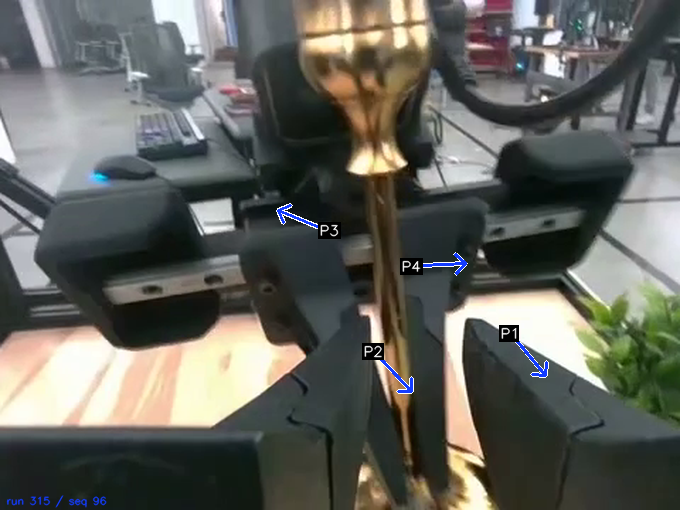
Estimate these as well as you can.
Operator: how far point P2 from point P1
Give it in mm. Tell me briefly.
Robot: approx 54 millimeters
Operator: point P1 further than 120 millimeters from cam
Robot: no
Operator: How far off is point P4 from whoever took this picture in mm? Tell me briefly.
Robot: The depth is 144 millimeters.
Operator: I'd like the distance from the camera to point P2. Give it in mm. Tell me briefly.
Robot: Somewhere near 121 millimeters.
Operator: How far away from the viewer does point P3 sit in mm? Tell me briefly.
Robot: Approximately 154 millimeters.
